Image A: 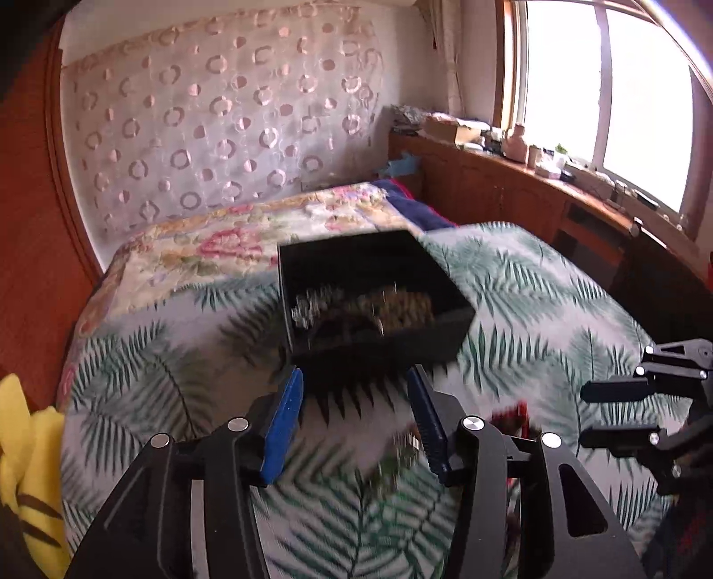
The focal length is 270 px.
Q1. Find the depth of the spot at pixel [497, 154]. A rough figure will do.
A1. approximately 137 centimetres

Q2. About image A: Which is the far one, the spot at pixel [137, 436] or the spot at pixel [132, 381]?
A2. the spot at pixel [132, 381]

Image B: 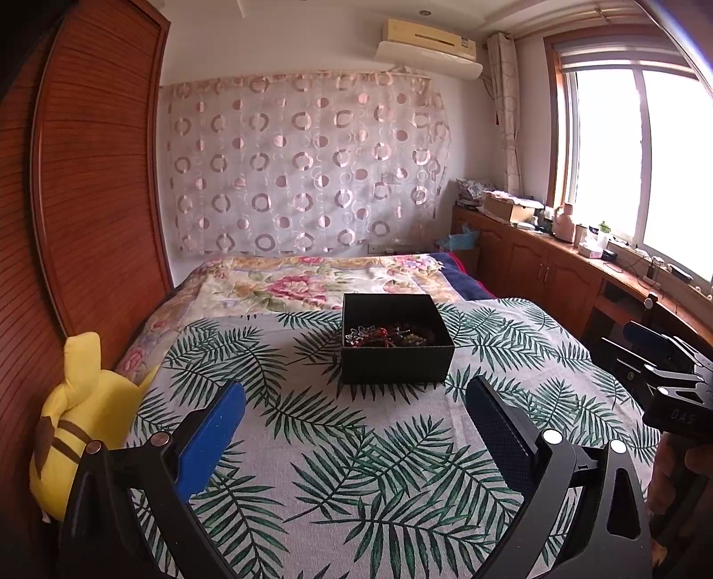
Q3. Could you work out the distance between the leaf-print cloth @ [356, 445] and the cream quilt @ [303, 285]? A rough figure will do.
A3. approximately 106 centimetres

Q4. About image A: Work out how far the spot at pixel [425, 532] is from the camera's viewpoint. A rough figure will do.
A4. approximately 12 centimetres

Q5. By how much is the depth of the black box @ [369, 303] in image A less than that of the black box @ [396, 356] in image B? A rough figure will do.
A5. 5 centimetres

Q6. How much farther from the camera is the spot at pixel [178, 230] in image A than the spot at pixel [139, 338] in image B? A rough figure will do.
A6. 32 centimetres

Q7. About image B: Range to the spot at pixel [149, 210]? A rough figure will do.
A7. approximately 93 centimetres

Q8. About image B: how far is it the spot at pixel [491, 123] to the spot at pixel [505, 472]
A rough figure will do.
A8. approximately 277 centimetres

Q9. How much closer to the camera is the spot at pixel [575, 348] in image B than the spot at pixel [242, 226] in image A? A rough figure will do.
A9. 71 centimetres

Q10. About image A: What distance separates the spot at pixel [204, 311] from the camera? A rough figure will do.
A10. approximately 26 centimetres

